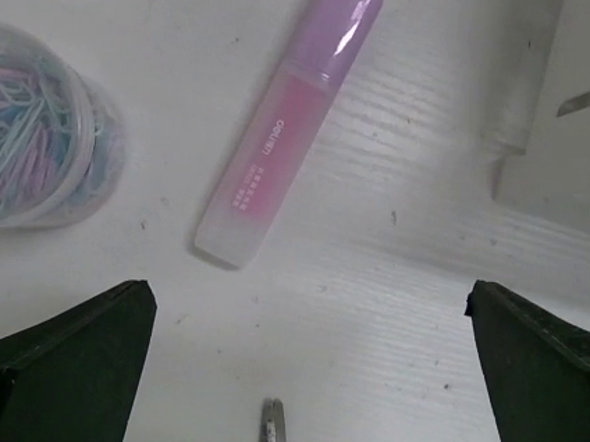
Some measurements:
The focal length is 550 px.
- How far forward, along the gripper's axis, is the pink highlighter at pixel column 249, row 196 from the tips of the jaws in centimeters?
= 5.5
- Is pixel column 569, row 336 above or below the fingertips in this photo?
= below
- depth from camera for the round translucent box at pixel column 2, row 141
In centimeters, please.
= 16.2
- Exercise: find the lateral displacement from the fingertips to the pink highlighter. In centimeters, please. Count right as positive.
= -2.4
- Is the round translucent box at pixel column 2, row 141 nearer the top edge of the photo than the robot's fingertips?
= yes
